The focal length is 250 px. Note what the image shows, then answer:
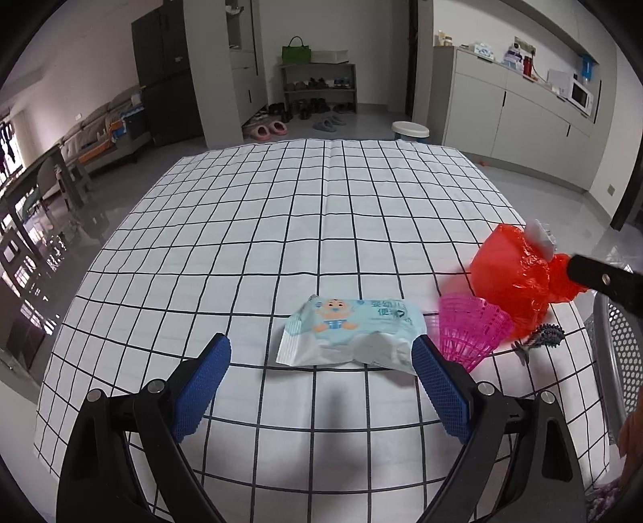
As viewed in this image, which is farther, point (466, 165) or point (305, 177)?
point (466, 165)

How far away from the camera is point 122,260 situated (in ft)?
0.874

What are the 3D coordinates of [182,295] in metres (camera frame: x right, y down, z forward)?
(-0.145, 0.027, 0.225)

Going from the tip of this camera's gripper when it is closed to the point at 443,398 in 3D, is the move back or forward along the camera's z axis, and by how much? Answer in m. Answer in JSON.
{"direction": "back", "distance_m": 0.056}

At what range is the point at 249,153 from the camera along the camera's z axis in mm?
460

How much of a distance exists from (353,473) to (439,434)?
6.7 cm

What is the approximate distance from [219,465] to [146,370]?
11.0cm

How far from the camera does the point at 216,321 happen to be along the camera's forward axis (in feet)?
0.673

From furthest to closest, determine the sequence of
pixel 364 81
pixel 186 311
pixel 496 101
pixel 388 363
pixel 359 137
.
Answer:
pixel 364 81 → pixel 359 137 → pixel 496 101 → pixel 186 311 → pixel 388 363

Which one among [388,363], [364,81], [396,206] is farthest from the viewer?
[364,81]

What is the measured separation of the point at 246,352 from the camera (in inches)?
7.30

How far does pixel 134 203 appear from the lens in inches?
53.20

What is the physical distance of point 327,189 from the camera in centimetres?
34.1

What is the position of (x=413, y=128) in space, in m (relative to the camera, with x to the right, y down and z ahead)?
(0.597, -0.915, 1.335)

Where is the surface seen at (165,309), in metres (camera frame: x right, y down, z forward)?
(-0.160, 0.041, 0.214)

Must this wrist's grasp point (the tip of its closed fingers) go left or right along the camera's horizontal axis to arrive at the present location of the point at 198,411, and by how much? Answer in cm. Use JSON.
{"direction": "left", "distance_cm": 4.5}

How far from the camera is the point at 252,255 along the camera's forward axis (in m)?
0.258

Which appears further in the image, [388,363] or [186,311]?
[186,311]

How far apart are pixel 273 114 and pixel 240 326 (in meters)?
2.700

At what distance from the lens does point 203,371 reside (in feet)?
0.265

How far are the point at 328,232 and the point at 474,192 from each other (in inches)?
10.64

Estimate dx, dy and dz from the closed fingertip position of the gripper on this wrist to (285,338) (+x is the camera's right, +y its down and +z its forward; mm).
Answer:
(-24, 12, 30)

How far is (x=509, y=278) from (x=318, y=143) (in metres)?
0.447

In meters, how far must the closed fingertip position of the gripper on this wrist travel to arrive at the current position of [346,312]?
0.040

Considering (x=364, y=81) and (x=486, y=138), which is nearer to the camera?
(x=486, y=138)

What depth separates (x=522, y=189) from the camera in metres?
1.251

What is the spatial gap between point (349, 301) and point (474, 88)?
67.01 inches
